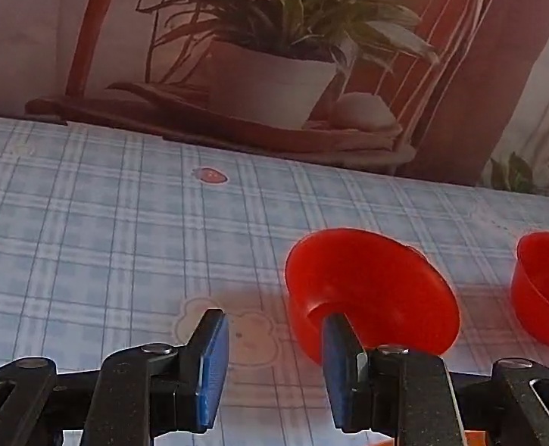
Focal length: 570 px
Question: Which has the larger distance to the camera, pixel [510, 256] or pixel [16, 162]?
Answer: Pixel [510, 256]

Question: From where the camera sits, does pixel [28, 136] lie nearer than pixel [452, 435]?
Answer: Nope

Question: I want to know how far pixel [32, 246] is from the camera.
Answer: 0.359 m

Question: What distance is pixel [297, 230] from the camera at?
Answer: 0.452 m

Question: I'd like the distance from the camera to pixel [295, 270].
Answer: 0.347 m

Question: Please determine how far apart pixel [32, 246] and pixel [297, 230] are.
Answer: 0.205 m

